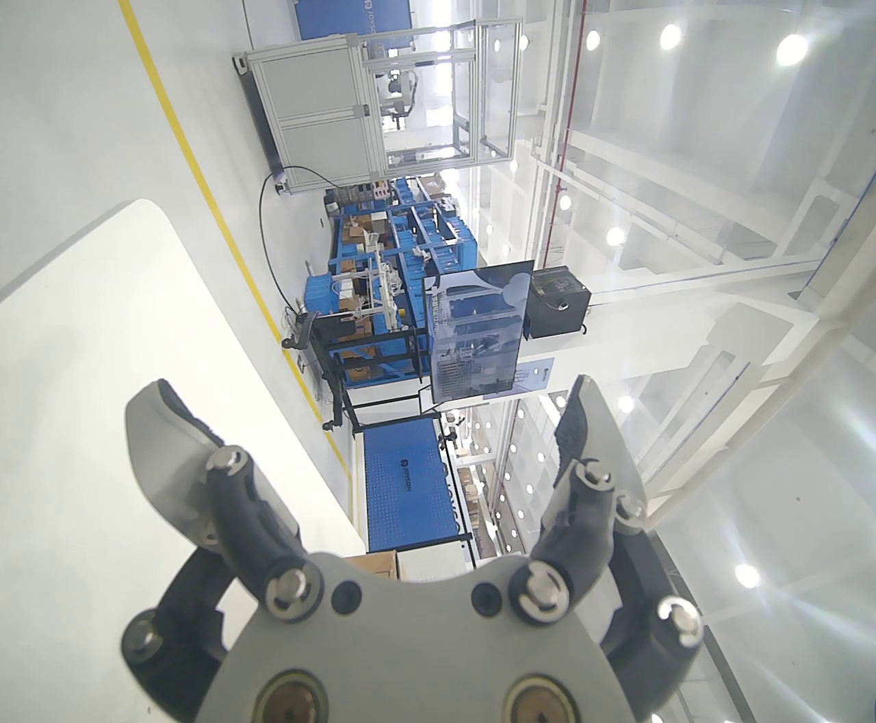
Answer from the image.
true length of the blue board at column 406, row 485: 1.45 meters
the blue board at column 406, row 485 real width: 0.91 meters
